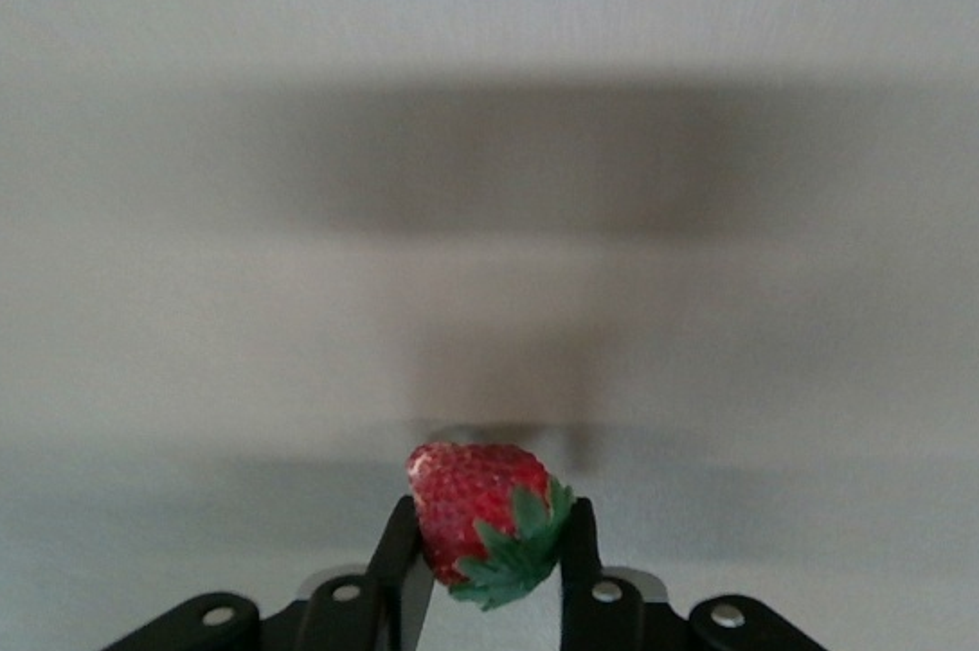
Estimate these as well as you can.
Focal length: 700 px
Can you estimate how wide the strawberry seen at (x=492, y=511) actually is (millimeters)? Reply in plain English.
The strawberry seen at (x=492, y=511) measures 31 mm across.
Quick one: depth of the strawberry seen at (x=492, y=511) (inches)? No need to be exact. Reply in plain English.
Along the camera's viewing axis, the strawberry seen at (x=492, y=511) is 5 in out.
